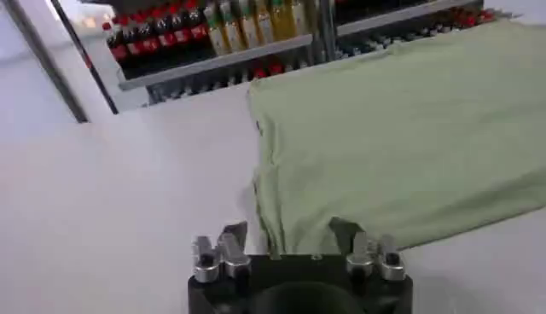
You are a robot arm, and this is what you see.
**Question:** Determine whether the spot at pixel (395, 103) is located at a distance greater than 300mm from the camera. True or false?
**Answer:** True.

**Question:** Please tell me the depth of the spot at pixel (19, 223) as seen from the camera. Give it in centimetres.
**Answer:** About 35.1cm.

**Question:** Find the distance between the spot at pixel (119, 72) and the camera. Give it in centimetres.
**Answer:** About 127.2cm.

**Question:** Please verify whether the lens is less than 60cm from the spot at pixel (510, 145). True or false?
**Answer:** True.

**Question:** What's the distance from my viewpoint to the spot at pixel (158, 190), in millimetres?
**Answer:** About 345mm.

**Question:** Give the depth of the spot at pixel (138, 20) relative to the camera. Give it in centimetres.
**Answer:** About 118.8cm.

